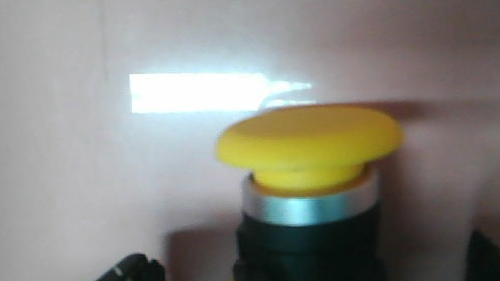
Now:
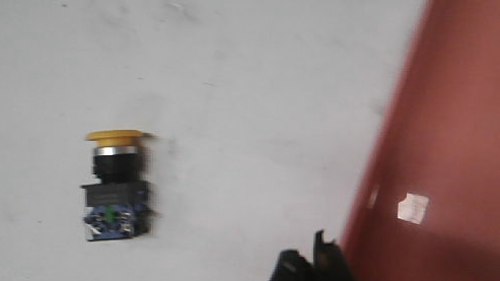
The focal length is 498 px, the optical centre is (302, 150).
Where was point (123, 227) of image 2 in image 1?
out of view
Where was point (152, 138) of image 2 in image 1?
out of view
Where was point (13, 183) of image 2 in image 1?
out of view
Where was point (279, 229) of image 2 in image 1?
out of view
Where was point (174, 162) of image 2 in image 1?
out of view
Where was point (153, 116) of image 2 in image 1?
out of view
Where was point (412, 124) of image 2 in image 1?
out of view
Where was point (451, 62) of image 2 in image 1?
out of view
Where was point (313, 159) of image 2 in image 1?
out of view
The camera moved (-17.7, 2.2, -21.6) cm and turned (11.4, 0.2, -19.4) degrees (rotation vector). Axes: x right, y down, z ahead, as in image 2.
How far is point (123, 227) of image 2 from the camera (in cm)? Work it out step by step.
Match in image 1: out of view, so can't triangulate
Depth ≈ 35.0 cm
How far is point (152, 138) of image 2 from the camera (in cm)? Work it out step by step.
Match in image 1: out of view, so can't triangulate
Depth ≈ 37.6 cm
